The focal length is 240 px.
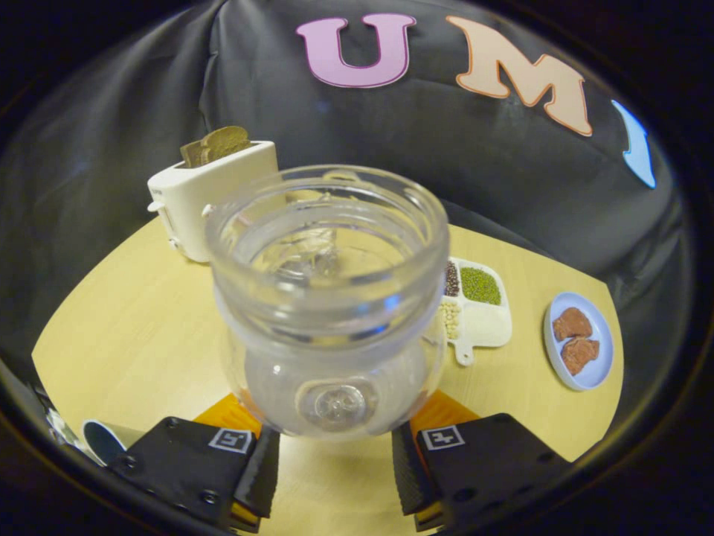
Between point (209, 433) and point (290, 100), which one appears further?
point (290, 100)

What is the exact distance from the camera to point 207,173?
0.853 ft

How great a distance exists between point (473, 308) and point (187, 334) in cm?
36.8

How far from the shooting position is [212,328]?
0.861 feet

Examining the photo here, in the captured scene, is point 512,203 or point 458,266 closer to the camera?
point 458,266

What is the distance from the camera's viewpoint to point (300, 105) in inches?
20.40

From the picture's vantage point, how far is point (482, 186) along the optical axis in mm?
486

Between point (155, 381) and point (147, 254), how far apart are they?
308mm

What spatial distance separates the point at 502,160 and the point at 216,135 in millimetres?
562

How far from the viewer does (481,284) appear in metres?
0.302

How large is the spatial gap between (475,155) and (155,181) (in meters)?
0.613

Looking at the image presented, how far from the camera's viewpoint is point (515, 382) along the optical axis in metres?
0.217

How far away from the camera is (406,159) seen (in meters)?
0.531

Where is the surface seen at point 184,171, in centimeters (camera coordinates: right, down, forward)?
(-24.4, -16.4, 25.9)

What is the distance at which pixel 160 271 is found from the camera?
32.9 centimetres

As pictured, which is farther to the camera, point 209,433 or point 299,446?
point 299,446

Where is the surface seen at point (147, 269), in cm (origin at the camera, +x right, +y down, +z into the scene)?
(-38.9, -0.1, 33.2)
